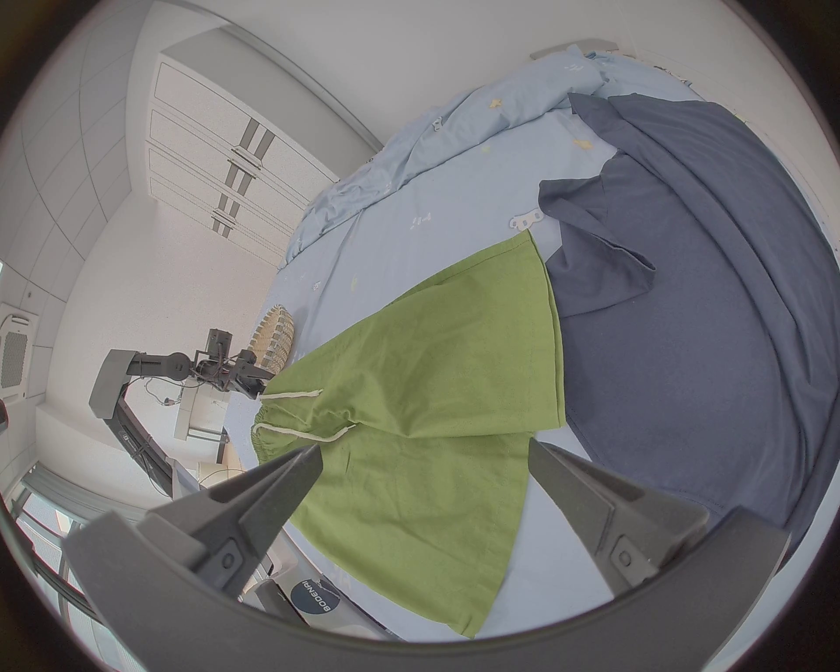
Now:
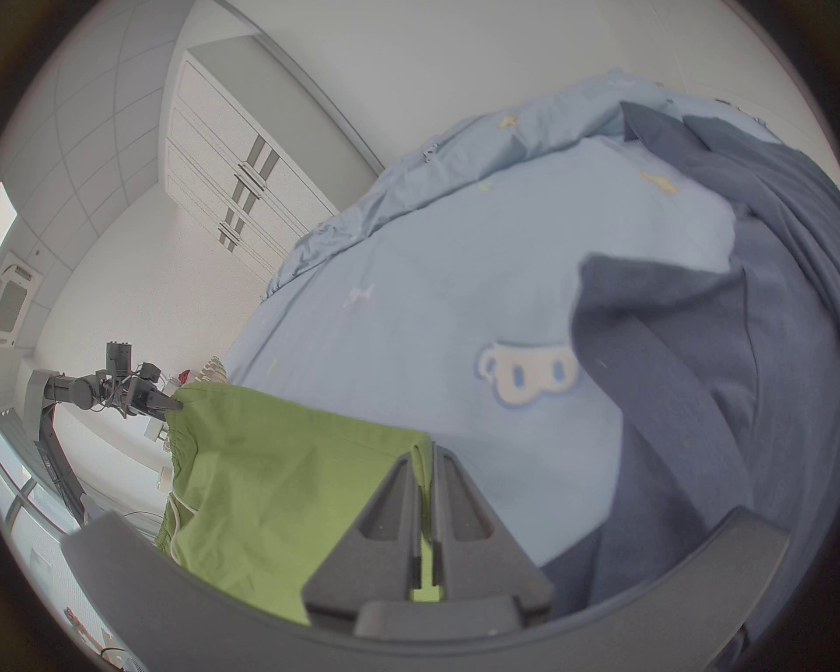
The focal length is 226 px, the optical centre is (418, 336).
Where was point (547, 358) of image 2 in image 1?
[532, 214]
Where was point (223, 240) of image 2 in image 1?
[217, 228]
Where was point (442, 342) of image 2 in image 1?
[490, 221]
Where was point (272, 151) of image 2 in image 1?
[267, 131]
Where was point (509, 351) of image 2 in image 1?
[520, 217]
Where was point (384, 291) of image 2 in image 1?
[442, 213]
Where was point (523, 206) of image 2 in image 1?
[513, 161]
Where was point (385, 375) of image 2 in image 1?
[465, 241]
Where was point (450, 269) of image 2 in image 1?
[481, 195]
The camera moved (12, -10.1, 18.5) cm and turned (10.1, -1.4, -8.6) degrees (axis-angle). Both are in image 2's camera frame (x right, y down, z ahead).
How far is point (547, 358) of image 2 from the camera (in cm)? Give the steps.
In image 1: (532, 214)
Lens distortion: too large to triangulate
Depth ~ 9.8 cm
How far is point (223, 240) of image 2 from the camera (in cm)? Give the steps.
In image 1: (217, 228)
Lens distortion: too large to triangulate
Depth ~ 160.7 cm
